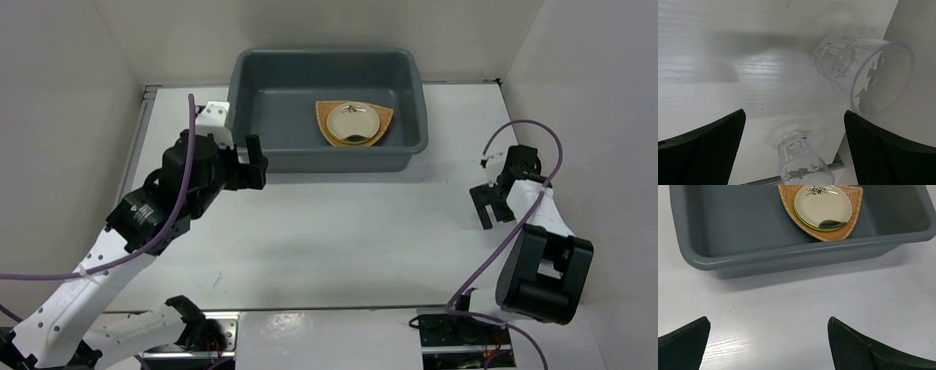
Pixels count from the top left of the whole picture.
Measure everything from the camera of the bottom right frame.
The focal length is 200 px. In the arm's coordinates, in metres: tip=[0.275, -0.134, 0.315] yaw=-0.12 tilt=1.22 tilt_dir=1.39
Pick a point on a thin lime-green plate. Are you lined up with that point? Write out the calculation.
Thin lime-green plate: at (809, 224)
Going straight down, the gripper lands at: (751, 350)
Offset right in the image ≈ 0.126 m
Offset up in the image ≈ 0.301 m
Image right, in the arm's axes = (cos(yaw), sin(yaw)) = (cos(-0.12), sin(-0.12)) = (0.993, -0.120)
Image up, in the arm's axes = (-sin(yaw), cos(yaw)) = (0.120, 0.993)
Move = offset right · image right + offset up · image up = 0.126 · (0.993, -0.120) + 0.301 · (0.120, 0.993) = (0.161, 0.284) m
New position = tip + move = (0.275, -0.134) + (0.161, 0.284) = (0.436, 0.150) m
Distance to move = √(0.161² + 0.284²) = 0.326 m
Lined up (within 0.02 m)? 0.326 ≥ 0.02, so no
